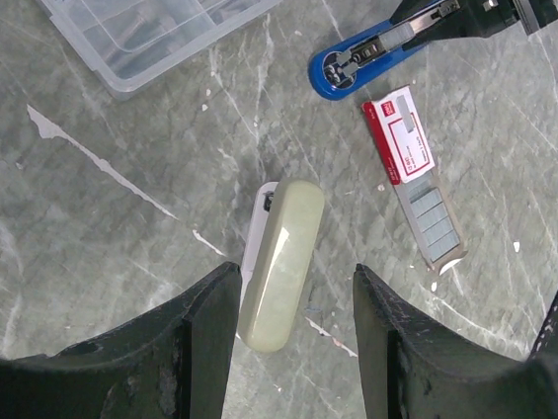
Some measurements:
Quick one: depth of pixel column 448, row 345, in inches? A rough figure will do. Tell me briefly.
From the viewpoint of this photo, pixel column 448, row 345 is 3 inches away.

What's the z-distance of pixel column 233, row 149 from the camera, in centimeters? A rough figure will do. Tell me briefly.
The estimated depth of pixel column 233, row 149 from the camera is 29 centimeters.

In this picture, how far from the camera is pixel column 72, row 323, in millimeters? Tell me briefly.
Pixel column 72, row 323 lies at roughly 248 millimeters from the camera.

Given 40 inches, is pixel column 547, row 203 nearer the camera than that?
Yep.

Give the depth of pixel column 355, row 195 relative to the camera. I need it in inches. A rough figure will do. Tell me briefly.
Pixel column 355, row 195 has a depth from the camera of 13 inches.

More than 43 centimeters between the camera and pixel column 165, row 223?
Nope.

